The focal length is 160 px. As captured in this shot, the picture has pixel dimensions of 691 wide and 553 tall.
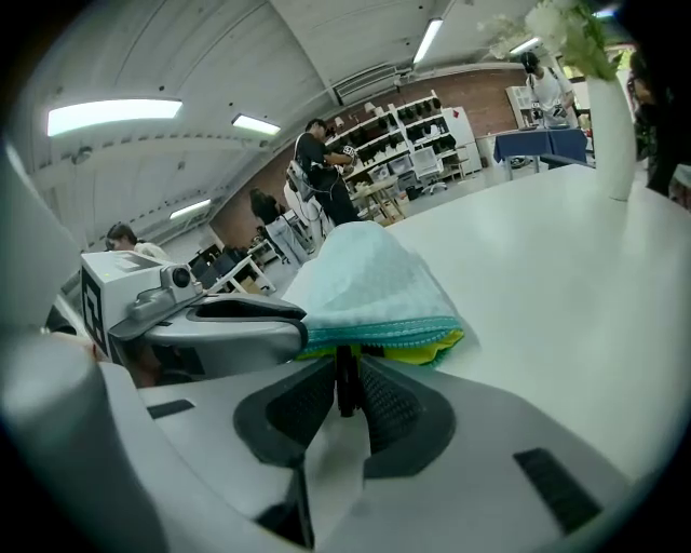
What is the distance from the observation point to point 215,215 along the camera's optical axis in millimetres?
4359

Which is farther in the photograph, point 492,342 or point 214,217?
point 214,217

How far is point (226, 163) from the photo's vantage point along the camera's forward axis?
281.6 centimetres

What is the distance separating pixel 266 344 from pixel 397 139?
13.121ft

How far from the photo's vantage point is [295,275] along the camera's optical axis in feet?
9.436

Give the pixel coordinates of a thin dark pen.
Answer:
(346,373)

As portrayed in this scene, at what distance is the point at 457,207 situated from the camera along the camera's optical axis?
0.264 m

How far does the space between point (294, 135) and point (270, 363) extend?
15.490 feet

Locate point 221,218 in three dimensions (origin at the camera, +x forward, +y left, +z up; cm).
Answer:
(439.0, 404.3, 183.5)

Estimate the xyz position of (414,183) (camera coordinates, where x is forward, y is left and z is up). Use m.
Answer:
(3.060, -1.419, 1.956)

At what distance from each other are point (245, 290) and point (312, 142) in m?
2.156

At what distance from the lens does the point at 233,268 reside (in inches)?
88.23

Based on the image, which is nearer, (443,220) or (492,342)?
(492,342)

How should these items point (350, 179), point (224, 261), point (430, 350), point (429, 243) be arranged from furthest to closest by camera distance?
point (350, 179)
point (224, 261)
point (429, 243)
point (430, 350)

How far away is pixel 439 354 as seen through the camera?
0.106 m

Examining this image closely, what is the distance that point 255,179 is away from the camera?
3.736 m

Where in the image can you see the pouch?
[368, 283]

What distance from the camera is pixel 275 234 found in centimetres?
270.3

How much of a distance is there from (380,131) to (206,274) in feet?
13.465
